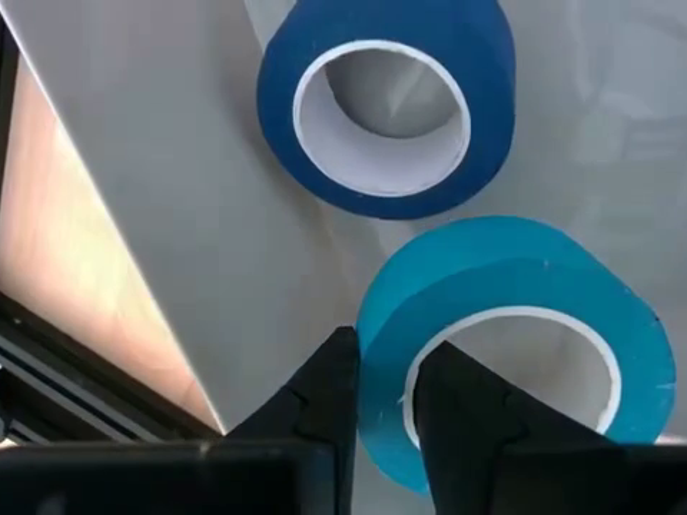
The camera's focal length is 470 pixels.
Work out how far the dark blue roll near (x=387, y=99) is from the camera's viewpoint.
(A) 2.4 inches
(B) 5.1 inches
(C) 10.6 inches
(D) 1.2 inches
(B) 5.1 inches
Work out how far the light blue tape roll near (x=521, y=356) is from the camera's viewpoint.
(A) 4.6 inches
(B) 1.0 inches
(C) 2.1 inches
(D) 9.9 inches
(A) 4.6 inches
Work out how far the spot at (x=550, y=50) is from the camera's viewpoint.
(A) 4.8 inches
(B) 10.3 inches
(A) 4.8 inches
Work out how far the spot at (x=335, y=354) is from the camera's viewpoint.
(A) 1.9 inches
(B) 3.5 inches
(B) 3.5 inches
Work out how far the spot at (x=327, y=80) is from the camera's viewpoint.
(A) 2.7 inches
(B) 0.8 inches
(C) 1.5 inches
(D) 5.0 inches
(D) 5.0 inches
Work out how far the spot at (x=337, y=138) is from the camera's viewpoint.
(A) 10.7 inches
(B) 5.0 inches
(B) 5.0 inches
